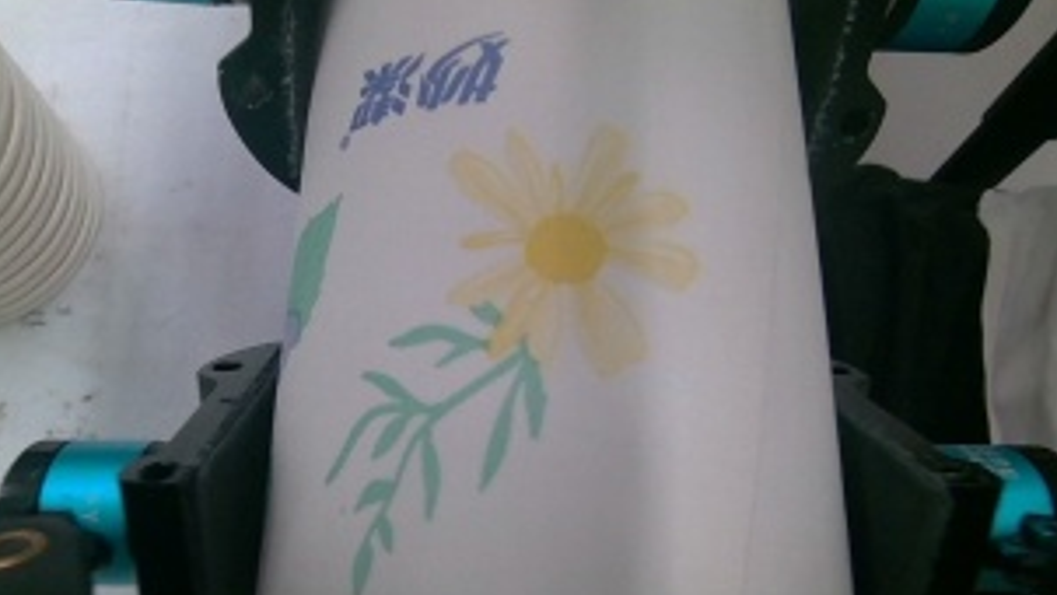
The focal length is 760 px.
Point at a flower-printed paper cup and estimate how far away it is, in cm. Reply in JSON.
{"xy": [551, 404], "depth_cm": 6.6}
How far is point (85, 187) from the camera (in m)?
0.223
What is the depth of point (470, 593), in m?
0.065
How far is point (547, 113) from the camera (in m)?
0.070
